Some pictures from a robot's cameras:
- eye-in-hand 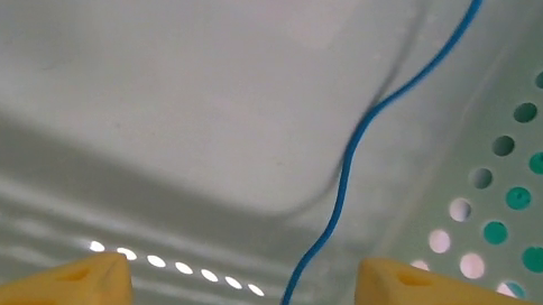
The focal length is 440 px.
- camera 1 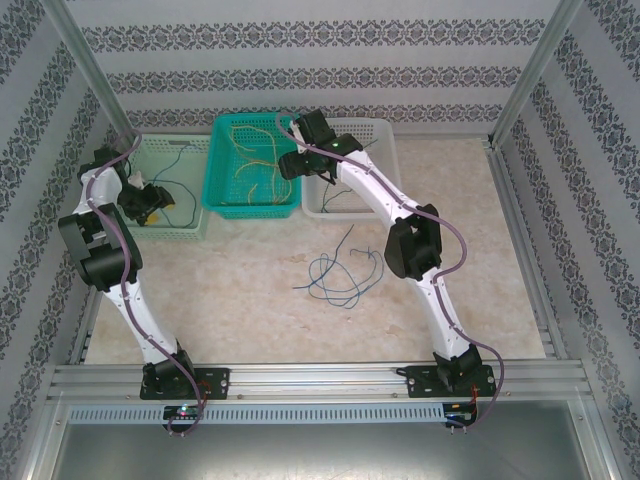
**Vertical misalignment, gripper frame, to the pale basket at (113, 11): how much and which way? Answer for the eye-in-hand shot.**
Up by 4.4 cm

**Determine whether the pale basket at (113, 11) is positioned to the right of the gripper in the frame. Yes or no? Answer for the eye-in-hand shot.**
No

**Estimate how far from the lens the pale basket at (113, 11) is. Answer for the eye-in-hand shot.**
12.3 cm

